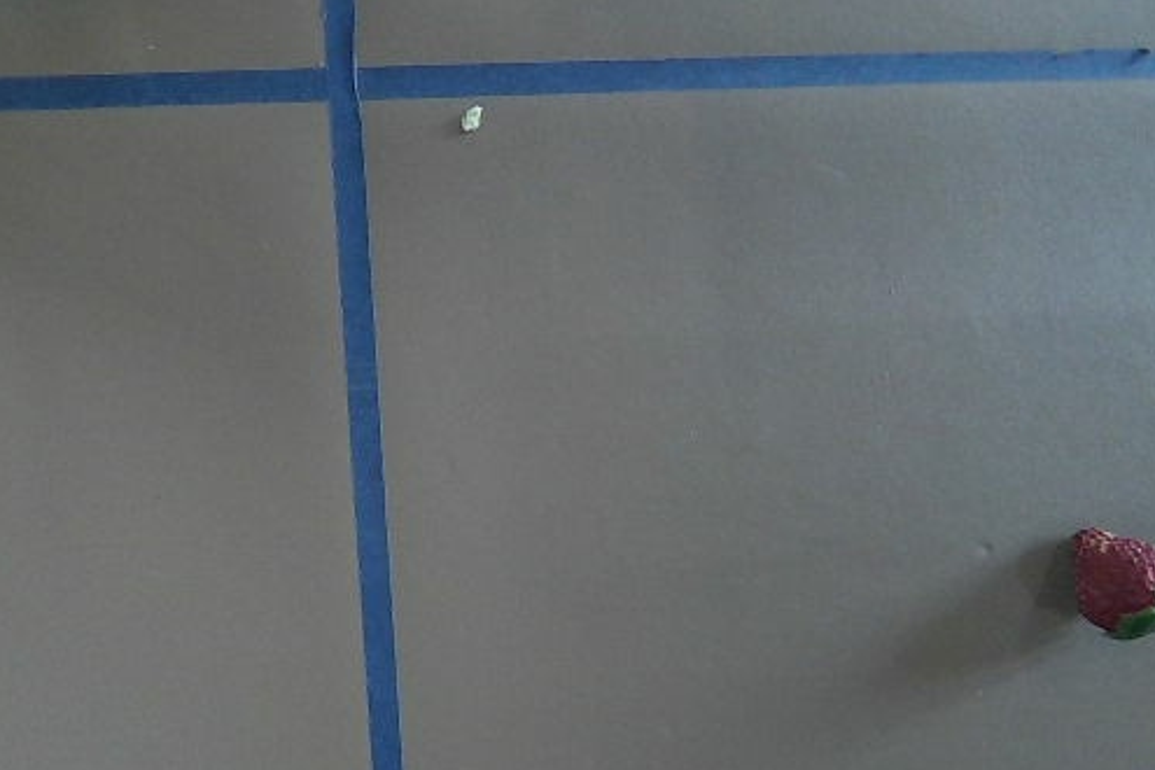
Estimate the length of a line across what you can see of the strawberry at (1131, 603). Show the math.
Actual size ≈ 3.2 cm
Edge pixels: (1131, 540), (1131, 638)
Size in the image = 638 − 540 = 98 px
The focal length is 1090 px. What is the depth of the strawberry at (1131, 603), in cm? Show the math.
Depth = focal length × actual size / size in the image = 1090 × 3.2 / 98 = 35.6 cm
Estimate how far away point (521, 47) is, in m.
0.336
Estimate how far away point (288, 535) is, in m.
0.344
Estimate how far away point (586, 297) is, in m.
0.346
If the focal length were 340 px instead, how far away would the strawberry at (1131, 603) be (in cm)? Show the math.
Depth = focal length × actual size / size in the image = 340 × 3.2 / 98 = 11.1 cm
